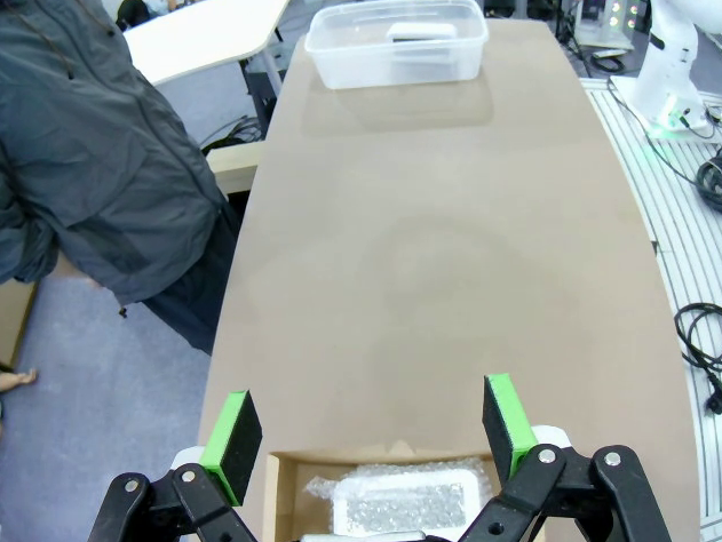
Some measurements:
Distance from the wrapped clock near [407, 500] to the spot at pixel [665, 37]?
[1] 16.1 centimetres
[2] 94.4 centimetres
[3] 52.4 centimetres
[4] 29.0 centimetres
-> 2
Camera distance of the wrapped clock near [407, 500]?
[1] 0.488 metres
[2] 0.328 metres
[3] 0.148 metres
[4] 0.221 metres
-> 2
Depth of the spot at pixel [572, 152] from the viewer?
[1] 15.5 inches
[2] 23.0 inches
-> 2
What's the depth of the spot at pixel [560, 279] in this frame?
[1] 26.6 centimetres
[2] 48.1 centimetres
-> 2
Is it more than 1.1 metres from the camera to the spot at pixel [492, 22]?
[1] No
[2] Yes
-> 1
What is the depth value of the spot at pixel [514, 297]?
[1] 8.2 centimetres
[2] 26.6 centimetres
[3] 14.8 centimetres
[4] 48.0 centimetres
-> 4
